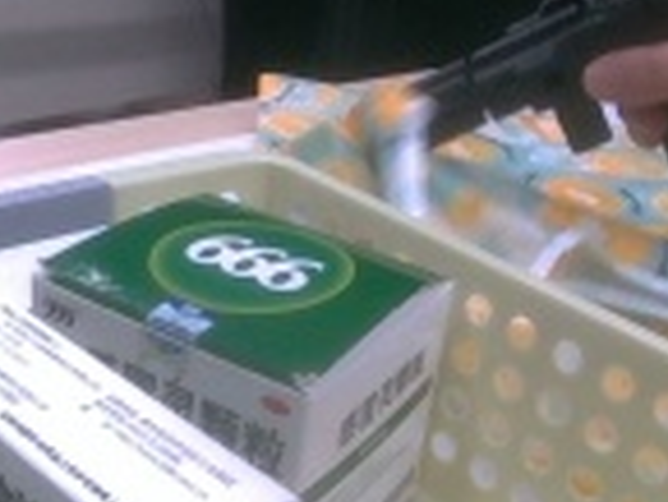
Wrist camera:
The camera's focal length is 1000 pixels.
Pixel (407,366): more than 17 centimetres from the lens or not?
yes
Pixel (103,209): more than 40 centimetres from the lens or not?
no
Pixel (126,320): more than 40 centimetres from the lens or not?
no
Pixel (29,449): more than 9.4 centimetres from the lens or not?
yes
